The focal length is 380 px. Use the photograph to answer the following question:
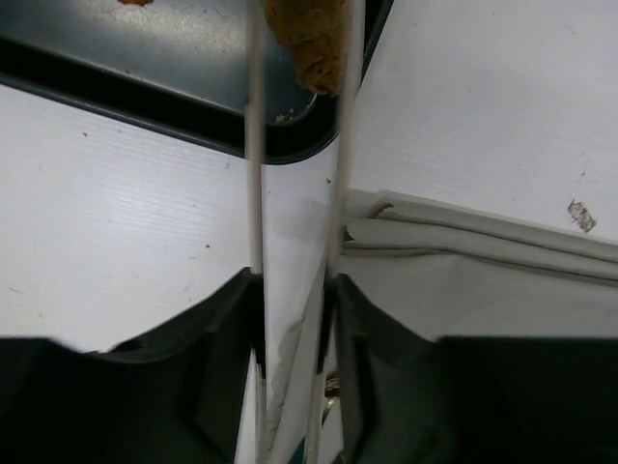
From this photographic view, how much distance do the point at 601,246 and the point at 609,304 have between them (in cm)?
4.6

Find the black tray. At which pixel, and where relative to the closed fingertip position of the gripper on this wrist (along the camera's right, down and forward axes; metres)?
(146, 58), offset (-0.078, -0.108, 0.045)

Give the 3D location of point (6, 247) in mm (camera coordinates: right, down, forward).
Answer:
(-195, 8, 241)

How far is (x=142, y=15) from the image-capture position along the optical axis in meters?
0.185

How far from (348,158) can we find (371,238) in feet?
0.166

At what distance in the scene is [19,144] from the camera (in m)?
0.211

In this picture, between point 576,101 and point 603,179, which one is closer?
point 576,101

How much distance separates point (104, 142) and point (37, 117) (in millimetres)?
36

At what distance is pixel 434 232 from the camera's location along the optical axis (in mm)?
243

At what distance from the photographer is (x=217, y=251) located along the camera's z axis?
0.253m

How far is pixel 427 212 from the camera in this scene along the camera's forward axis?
0.244 metres

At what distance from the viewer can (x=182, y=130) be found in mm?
191

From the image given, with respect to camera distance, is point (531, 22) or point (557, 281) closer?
point (531, 22)

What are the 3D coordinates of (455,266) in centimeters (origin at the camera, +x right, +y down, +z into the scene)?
(9.8, 2.1, 25.4)

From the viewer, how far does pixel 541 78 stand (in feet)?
0.695

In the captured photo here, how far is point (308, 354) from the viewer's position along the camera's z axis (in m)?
0.287

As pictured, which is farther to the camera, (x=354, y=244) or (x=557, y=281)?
(x=557, y=281)
